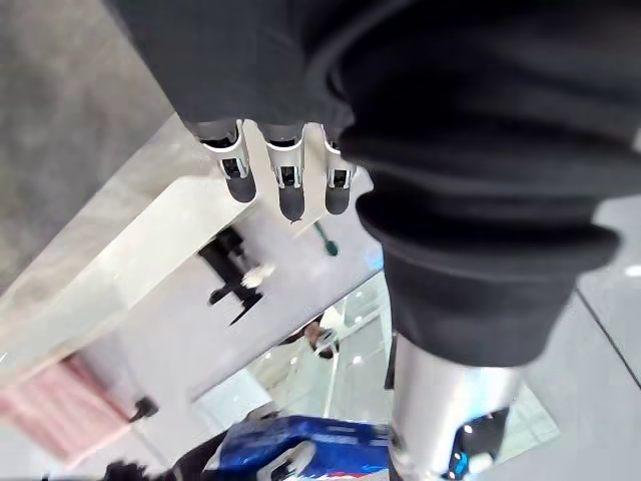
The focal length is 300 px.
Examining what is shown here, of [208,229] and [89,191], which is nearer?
[89,191]

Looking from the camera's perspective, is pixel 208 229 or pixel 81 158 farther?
pixel 208 229

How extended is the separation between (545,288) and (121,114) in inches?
9.74

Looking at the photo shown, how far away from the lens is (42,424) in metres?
0.860

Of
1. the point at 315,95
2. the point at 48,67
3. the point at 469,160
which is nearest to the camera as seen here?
the point at 469,160

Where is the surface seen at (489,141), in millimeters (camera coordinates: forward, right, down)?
(48, 25, -17)

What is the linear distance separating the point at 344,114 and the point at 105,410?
1.069 meters

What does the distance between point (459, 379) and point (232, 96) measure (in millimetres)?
98

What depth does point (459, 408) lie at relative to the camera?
97 millimetres

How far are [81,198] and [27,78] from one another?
8.3cm

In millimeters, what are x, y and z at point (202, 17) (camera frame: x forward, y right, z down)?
(55, -23, -42)

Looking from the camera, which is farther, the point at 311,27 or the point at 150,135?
the point at 150,135

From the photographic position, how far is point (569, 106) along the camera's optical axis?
0.141 feet

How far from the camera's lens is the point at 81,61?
0.194 meters

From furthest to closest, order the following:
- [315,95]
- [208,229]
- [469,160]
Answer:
[208,229] > [315,95] > [469,160]

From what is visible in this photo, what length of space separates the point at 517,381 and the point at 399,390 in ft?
0.129

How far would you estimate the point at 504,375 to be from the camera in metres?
0.086

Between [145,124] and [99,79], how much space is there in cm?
3.8

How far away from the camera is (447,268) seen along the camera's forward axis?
0.208 feet

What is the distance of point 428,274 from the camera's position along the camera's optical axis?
68 mm

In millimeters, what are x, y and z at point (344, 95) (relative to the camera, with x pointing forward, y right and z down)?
(66, 3, -33)

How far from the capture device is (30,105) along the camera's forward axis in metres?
0.203

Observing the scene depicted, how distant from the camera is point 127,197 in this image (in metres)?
0.256
